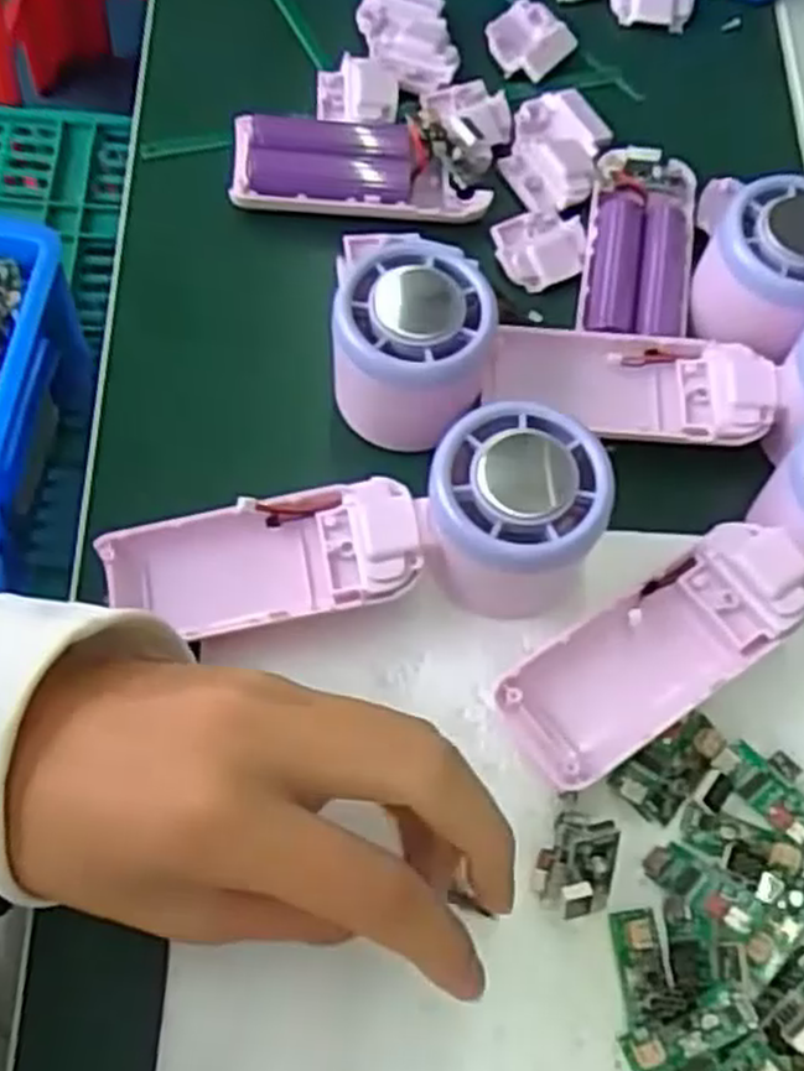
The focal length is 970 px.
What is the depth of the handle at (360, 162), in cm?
40.3
